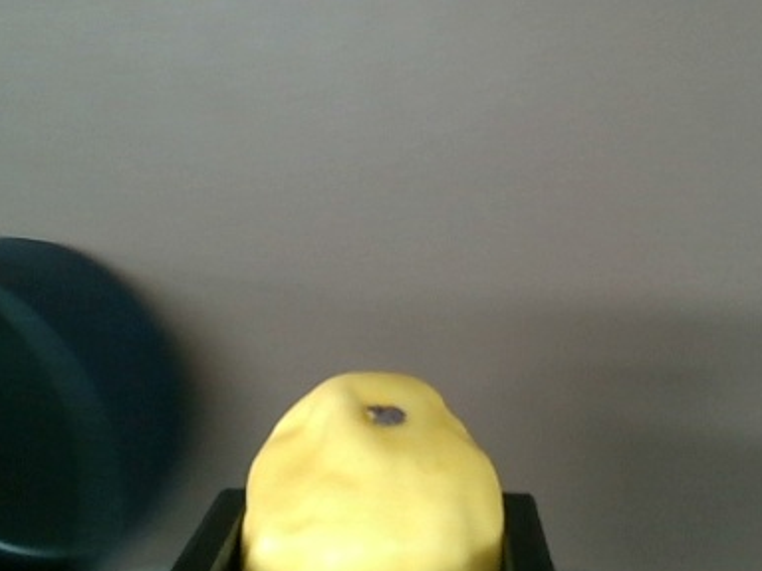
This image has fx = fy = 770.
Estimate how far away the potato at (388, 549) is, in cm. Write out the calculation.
Physical size ≈ 4.7 cm
Opposite edges: (241, 549), (507, 549)
Size in pixels = 507 - 241 = 266 px
Depth = focal length × physical size / size in pixels = 770 × 4.7 / 266 = 13.6 cm
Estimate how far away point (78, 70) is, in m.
0.34
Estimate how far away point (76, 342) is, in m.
0.27
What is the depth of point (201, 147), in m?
0.34
